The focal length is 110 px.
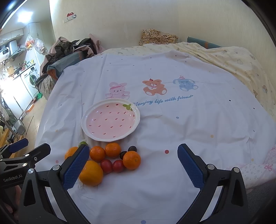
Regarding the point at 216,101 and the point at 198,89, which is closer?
the point at 216,101

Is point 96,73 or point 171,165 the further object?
point 96,73

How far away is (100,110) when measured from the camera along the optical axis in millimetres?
398

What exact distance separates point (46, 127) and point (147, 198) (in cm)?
43.2

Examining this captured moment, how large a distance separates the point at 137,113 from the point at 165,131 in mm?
115

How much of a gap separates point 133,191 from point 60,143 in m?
0.27

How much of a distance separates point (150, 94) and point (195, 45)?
1.01 metres

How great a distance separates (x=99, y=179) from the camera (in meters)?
0.20

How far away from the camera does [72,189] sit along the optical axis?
0.591 feet

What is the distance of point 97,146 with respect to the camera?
266 mm

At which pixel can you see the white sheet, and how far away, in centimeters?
(172,131), 29.9 centimeters

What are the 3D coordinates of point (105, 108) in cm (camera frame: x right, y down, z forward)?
(-10.9, -2.3, 40.6)

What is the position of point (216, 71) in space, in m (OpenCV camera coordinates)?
(0.568, -0.295, 0.516)

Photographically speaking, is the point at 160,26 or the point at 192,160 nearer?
the point at 192,160

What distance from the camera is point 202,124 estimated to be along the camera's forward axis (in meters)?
0.29

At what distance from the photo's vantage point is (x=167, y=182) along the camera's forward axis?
188 millimetres

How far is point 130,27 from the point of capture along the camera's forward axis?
3.979ft

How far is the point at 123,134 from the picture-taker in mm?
296

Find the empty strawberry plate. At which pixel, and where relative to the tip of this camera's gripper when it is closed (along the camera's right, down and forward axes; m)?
(110,120), offset (-0.084, -0.015, 0.240)
